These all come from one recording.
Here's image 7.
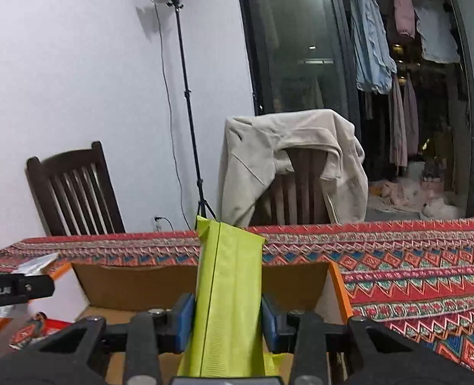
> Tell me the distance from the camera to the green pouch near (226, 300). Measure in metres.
~0.118 metres.
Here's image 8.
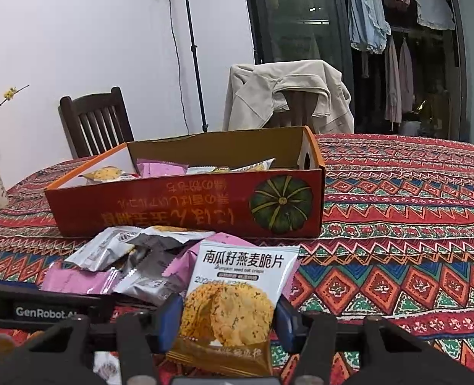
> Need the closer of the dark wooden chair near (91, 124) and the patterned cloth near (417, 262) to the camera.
The patterned cloth.
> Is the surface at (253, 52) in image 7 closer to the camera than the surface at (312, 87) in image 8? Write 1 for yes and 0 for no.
0
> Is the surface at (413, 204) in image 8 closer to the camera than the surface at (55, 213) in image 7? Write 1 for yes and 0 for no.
1
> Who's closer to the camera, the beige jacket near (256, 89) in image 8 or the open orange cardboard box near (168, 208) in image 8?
The open orange cardboard box.
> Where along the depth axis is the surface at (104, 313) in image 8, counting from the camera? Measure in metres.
~0.154 metres.
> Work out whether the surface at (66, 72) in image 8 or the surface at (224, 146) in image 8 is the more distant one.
The surface at (66, 72) in image 8.
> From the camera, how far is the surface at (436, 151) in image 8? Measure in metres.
~0.525 metres.
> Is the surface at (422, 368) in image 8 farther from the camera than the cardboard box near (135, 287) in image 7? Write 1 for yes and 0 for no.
0
